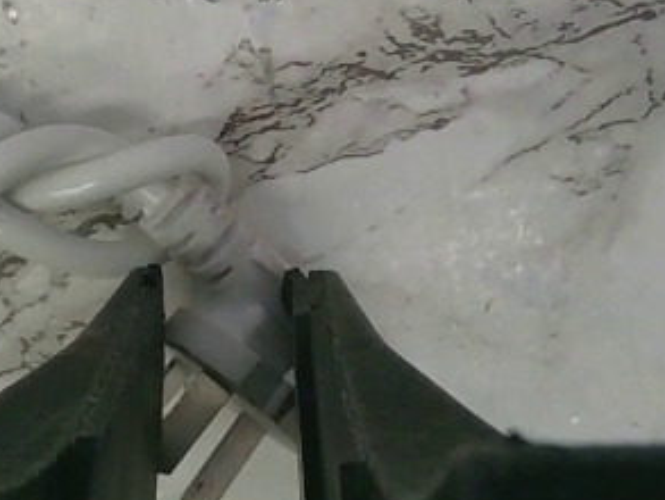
Query: Which is at a greater distance from the camera, pixel (414, 410) or pixel (41, 346)? Tell me briefly.
Result: Pixel (41, 346).
Query: Nearer to camera: pixel (450, 428), or pixel (289, 192)? Tell me briefly.
Result: Pixel (450, 428) is closer to the camera.
Query: what is distance of pixel (105, 378) to the camera
Measure in centimeters. Tell me briefly.
Result: 9.8 cm.
Query: Under 26 cm from the camera, pixel (647, 326)? True or false?
Result: true
Query: How far is pixel (647, 326) away from pixel (289, 192)? Measure in centimeters. Tell me briefly.
Result: Best guess: 7.4 cm.
Query: Depth estimate for pixel (98, 496), please. Measure in centimeters. Tell me briefly.
Result: About 8.3 cm from the camera.
